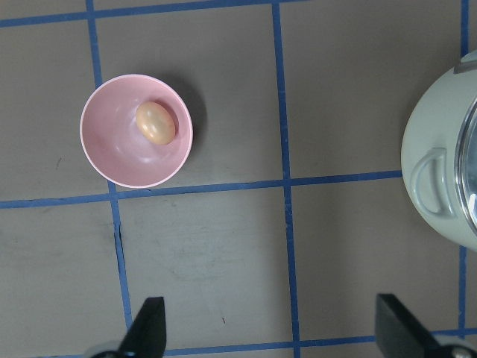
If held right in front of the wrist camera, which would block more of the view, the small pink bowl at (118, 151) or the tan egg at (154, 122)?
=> the small pink bowl
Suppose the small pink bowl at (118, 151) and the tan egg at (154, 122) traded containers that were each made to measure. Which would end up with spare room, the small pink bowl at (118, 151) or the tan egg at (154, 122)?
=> the tan egg
